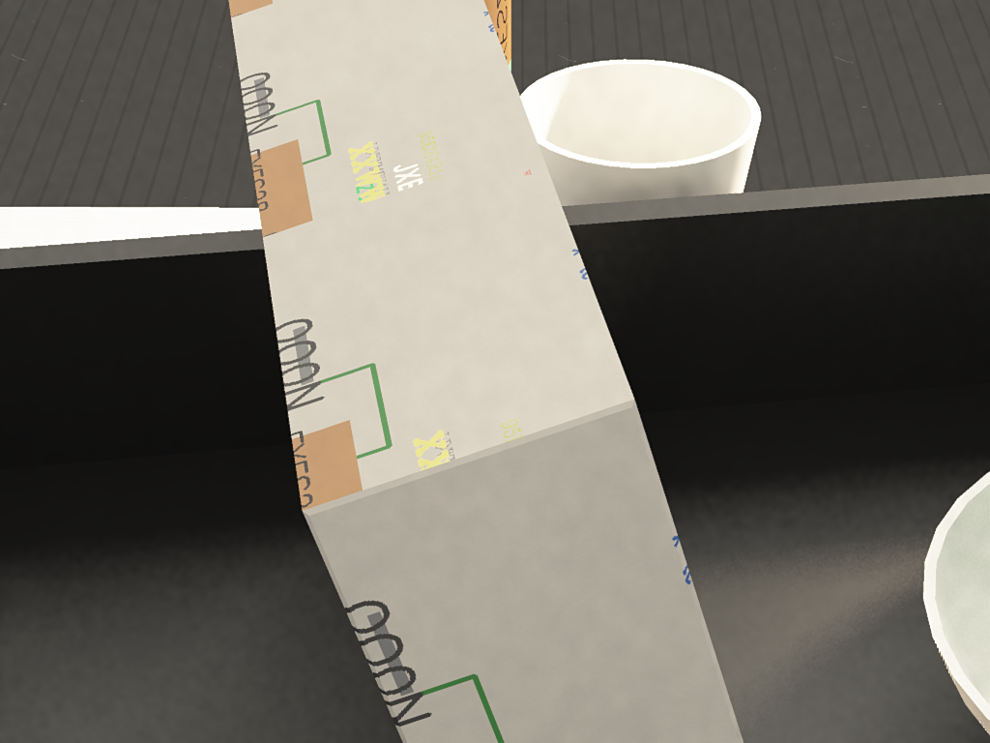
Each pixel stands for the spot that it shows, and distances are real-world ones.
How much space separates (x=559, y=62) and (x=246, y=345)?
2.25m

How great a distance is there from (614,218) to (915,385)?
125 millimetres

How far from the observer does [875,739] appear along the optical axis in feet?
2.03

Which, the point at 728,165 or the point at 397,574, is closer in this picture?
the point at 397,574

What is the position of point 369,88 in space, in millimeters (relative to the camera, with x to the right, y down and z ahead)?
(-26, -59, 484)

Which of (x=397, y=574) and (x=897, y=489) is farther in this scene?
(x=897, y=489)

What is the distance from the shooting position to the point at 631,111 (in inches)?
31.89

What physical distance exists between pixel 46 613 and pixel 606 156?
0.882 feet

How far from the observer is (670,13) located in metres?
3.06

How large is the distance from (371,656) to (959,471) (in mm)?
377

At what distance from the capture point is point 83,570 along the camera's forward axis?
0.68 meters

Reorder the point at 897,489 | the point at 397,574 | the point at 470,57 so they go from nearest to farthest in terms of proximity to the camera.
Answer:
the point at 397,574, the point at 470,57, the point at 897,489

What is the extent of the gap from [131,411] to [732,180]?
20.9 cm

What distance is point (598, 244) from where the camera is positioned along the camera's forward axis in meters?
0.72

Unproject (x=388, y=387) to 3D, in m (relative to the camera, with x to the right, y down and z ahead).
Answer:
(-0.018, 0.003, 0.391)

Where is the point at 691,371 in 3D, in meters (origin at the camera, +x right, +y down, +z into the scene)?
(0.064, 0.000, 0.747)

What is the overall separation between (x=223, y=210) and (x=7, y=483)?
0.19 meters

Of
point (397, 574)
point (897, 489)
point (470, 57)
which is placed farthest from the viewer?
point (897, 489)

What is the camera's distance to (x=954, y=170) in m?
2.67

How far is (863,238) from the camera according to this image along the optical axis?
28.75 inches

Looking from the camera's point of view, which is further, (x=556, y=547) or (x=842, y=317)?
(x=842, y=317)

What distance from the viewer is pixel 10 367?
70.7 centimetres

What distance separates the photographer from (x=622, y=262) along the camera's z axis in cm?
72.1
